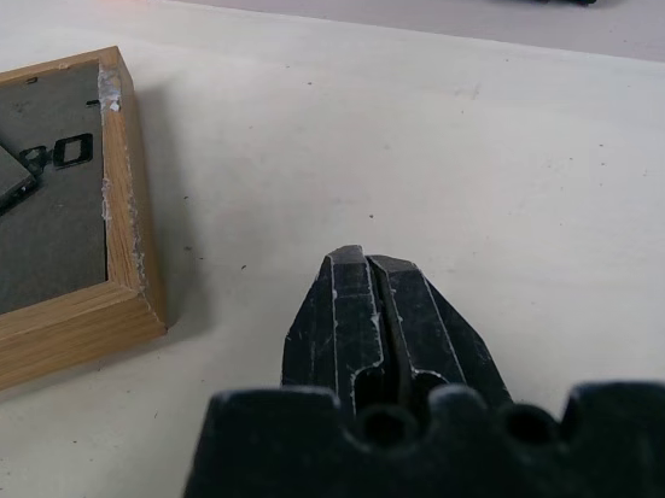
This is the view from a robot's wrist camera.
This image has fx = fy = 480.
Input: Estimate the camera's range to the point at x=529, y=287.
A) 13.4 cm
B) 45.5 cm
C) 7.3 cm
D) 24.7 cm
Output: A
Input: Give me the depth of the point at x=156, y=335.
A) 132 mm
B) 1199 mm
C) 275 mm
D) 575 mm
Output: A
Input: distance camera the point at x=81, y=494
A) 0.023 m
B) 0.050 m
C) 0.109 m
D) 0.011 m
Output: C
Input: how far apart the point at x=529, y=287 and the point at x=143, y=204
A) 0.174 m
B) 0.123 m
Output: B
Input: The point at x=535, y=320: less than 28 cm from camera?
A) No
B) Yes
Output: B
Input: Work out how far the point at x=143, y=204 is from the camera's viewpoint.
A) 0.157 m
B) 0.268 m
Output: A
